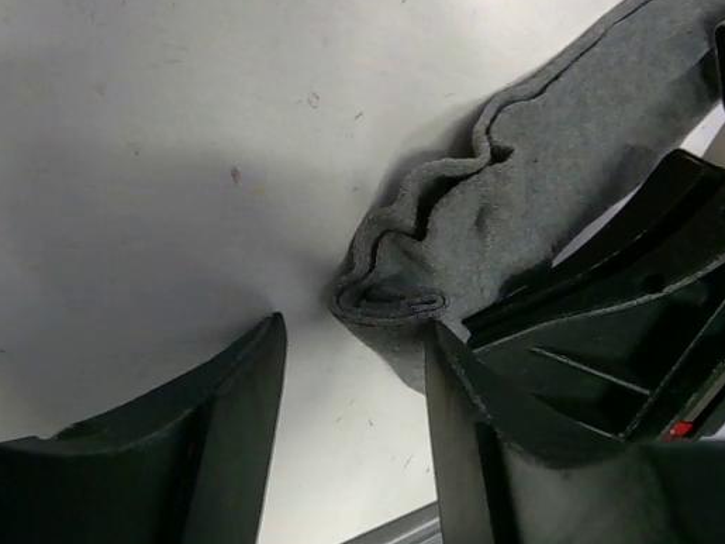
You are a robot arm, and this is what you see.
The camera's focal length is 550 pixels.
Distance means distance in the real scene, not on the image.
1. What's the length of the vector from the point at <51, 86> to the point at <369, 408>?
They're about 153 millimeters apart.
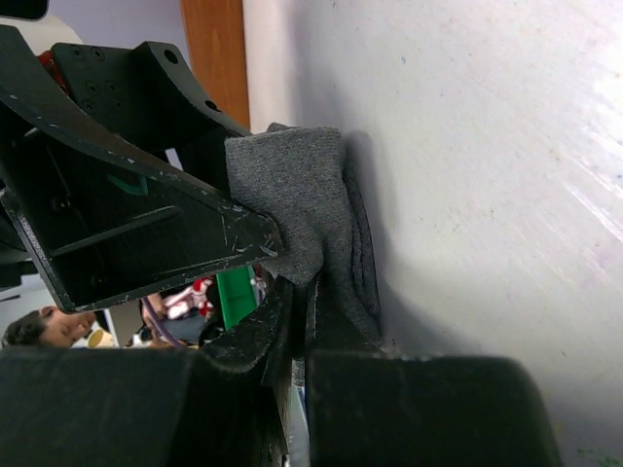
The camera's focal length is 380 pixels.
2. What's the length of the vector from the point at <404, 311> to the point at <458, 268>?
They're about 36 millimeters apart.
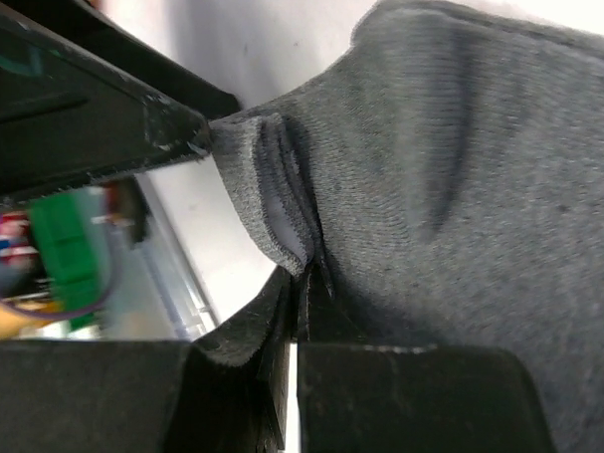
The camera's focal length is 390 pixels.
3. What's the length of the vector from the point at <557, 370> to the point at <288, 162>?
They're about 92 millimeters apart.
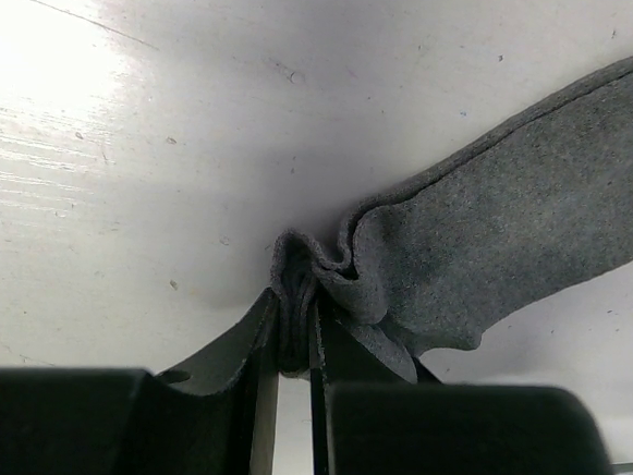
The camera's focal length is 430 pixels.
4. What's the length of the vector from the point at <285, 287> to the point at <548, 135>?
They're about 97 millimeters apart.
